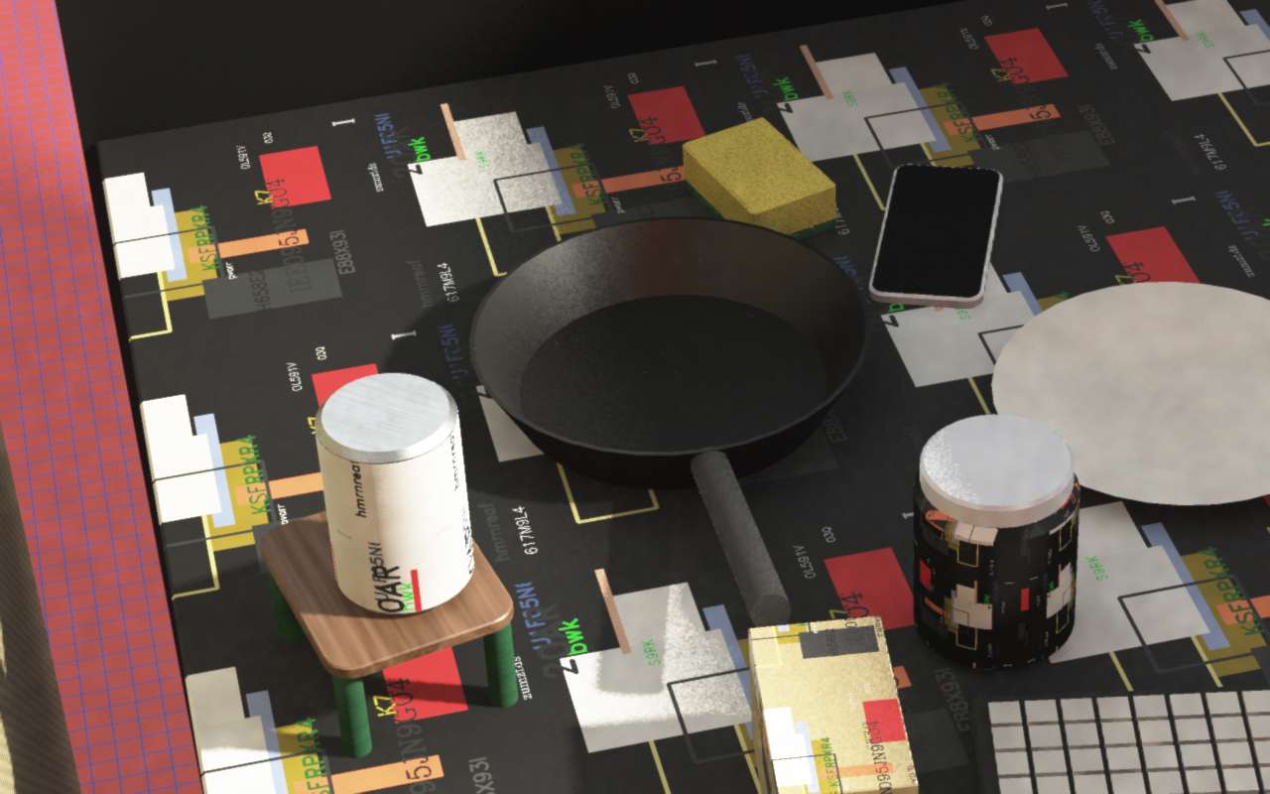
Of the phone at column 937, row 236 and the jar at column 995, row 542, the more distant from the viewpoint is the phone.
The depth of the plate at column 1150, row 389 is 1.92 meters.
Between the surface at column 1012, row 609 and the surface at column 428, row 92, the lens is nearest to the surface at column 1012, row 609.
A string stretched from the jar at column 995, row 542 to the sponge at column 759, row 181 would measure 0.46 meters.
The depth of the surface at column 699, row 352 is 1.97 meters.
Relative to the camera, the sponge at column 759, row 181 sits at a depth of 2.06 meters.
The surface at column 988, row 363 appears at a camera distance of 1.95 meters.
From the lens, the surface at column 902, row 197 is about 2.08 meters away.
